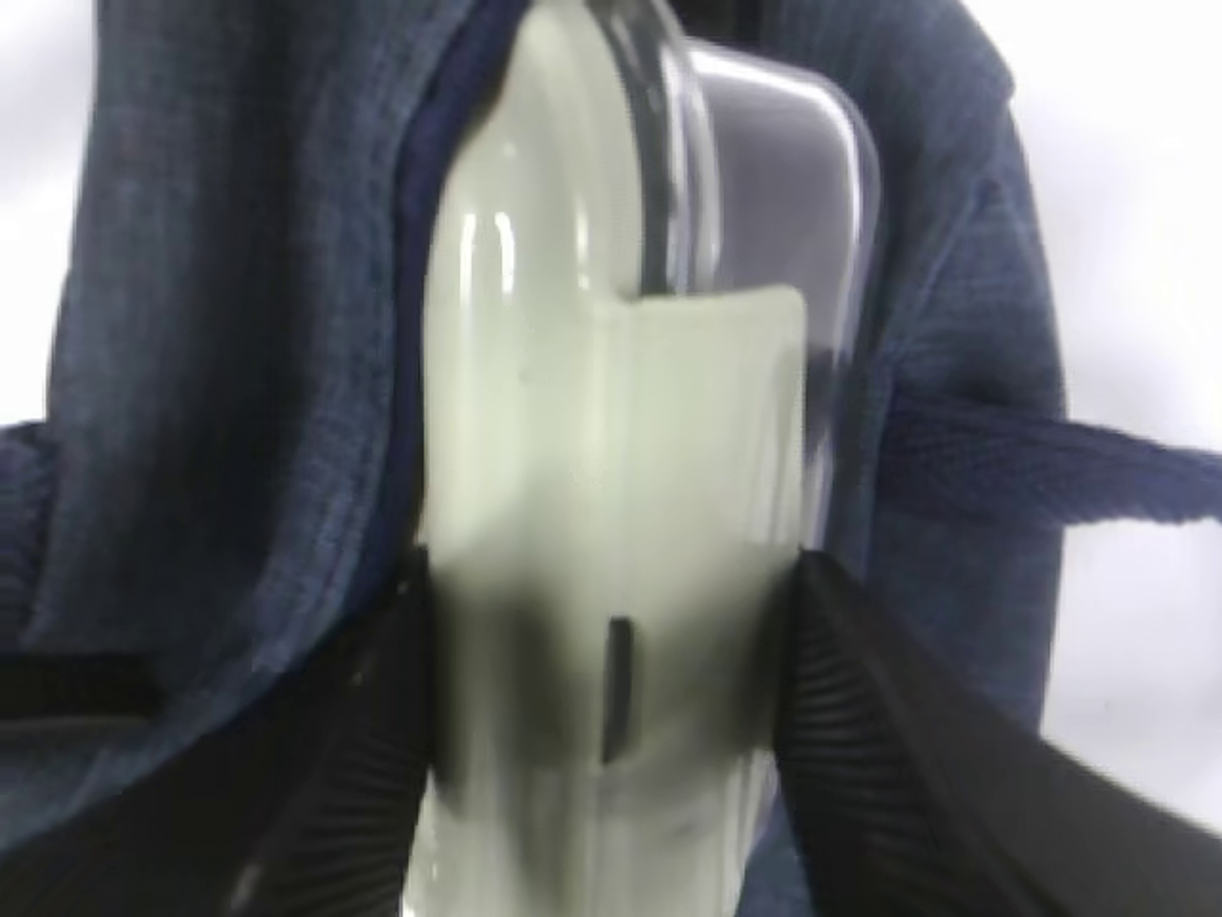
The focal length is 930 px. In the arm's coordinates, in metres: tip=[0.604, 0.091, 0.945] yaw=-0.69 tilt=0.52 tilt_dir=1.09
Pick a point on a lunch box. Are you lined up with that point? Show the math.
Lunch box: pixel (613, 497)
Spot straight below the gripper: (606, 620)
Gap right in the image ≈ 0.004 m
Gap up in the image ≈ 0.016 m
Image right, in the arm's axes = (cos(yaw), sin(yaw)) = (cos(-0.69), sin(-0.69)) = (0.771, -0.637)
Image up, in the arm's axes = (-sin(yaw), cos(yaw)) = (0.637, 0.771)
Move = gap right × image right + gap up × image up = 0.004 × (0.771, -0.637) + 0.016 × (0.637, 0.771) = (0.013, 0.010) m
Goal = tip + move = (0.604, 0.091) + (0.013, 0.010) = (0.617, 0.101) m
Length of the move = √(0.013² + 0.010²) = 0.016 m
Lined up (within 0.02 m)? 0.016 < 0.02, so yes
